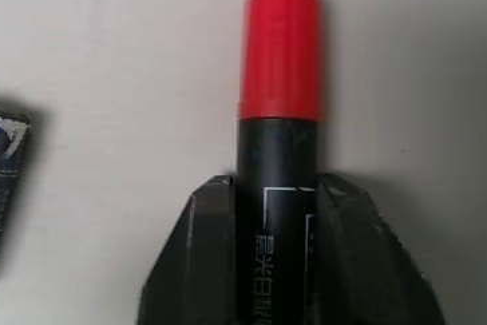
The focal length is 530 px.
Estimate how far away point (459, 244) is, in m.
0.112
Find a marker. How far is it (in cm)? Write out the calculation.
Position in the image: (280, 103)
Edges: (237, 192), (315, 194)
Apparent size = sqrt((315 - 237)**2 + (194 - 192)**2) = 78 px
Physical size ~ 1.6 cm
Distance from the camera = focal length * physical size / apparent size = 530 * 1.6 / 78 = 10.9 cm
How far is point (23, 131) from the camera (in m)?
0.118
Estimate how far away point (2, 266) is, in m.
0.122
